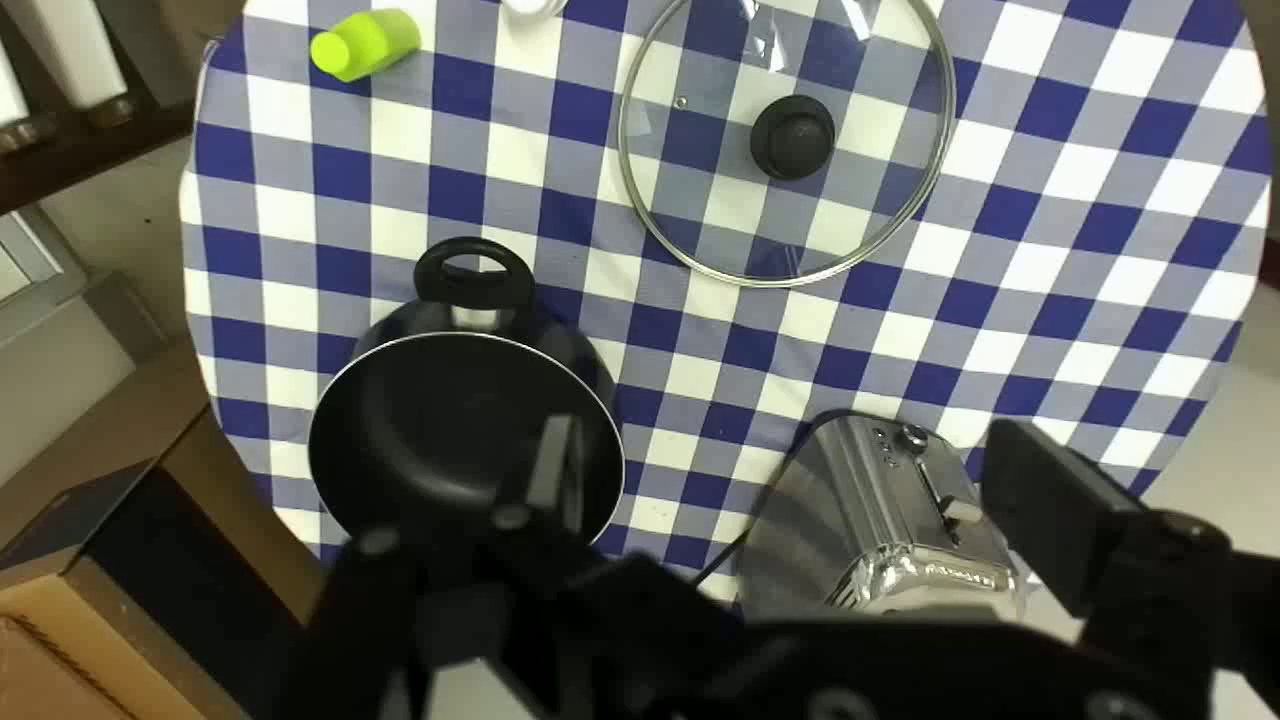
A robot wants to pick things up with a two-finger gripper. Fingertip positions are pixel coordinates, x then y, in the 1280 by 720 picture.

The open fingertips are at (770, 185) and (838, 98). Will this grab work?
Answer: Yes

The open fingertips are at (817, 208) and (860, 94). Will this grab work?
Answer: No

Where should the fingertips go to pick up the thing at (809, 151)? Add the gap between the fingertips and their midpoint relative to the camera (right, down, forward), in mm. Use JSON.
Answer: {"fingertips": [[746, 171], [832, 92]], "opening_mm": 81, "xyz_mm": [110, -170, 545]}

